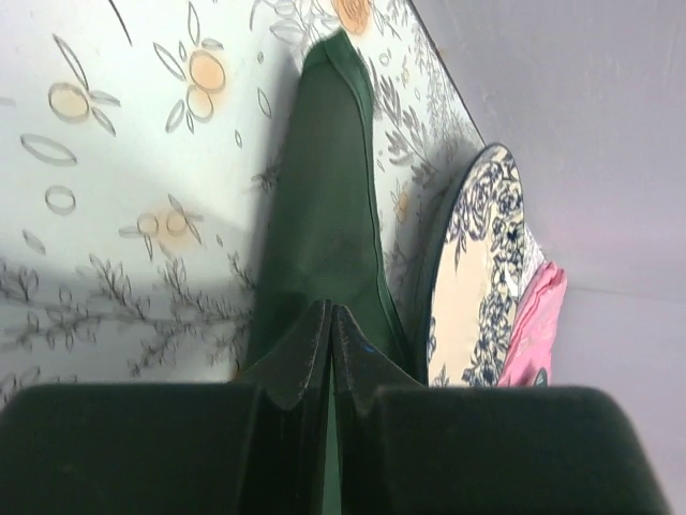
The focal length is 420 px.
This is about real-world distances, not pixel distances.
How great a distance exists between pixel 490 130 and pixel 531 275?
282 millimetres

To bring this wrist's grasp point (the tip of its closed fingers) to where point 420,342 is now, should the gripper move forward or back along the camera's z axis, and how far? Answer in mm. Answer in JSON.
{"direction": "forward", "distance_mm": 80}

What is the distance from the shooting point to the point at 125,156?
109 mm

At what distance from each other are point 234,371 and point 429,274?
12.0 cm

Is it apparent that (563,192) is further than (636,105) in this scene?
Yes

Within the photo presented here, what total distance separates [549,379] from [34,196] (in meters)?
0.739

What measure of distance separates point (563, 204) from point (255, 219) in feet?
1.381

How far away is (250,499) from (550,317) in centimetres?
68.6

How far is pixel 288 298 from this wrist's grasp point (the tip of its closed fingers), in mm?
18

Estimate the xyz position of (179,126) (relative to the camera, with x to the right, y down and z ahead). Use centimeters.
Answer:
(-4.5, -3.9, 12.0)

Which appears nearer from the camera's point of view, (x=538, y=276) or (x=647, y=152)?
(x=647, y=152)

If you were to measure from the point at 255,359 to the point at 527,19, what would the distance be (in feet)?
0.779

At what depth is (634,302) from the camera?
2.665 ft

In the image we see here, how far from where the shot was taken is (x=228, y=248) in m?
0.140

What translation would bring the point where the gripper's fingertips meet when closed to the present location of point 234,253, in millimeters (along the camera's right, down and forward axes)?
(-33, -21, -7)

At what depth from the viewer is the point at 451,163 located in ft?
0.945

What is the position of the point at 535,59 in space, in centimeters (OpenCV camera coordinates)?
(12.8, -12.8, 26.4)

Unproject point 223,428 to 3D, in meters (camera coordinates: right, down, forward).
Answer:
(-0.008, 0.013, 0.031)

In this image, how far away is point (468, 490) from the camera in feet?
0.095

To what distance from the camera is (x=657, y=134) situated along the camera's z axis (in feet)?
0.983

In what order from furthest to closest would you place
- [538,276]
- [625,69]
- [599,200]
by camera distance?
[538,276] → [599,200] → [625,69]

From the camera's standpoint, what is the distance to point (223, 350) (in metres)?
0.144

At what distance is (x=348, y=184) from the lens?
17.4 centimetres

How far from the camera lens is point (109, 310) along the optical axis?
11.1cm

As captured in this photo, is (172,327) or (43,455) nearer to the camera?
(43,455)

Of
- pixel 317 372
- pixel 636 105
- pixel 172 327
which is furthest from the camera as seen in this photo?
pixel 636 105

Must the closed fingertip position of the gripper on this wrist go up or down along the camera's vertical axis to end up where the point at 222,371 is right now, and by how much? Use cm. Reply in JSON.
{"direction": "down", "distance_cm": 2.0}
